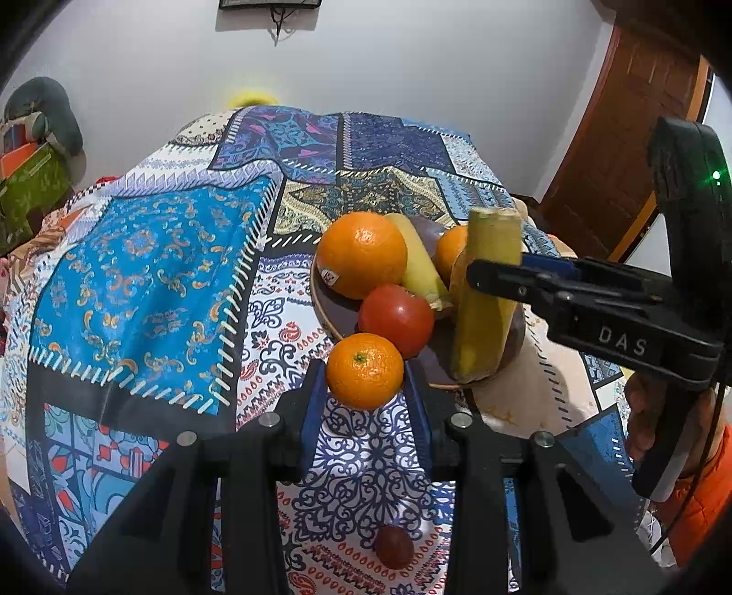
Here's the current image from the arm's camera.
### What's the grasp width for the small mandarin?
3.3 cm

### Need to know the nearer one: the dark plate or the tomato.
The tomato

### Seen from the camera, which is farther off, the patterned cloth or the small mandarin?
The patterned cloth

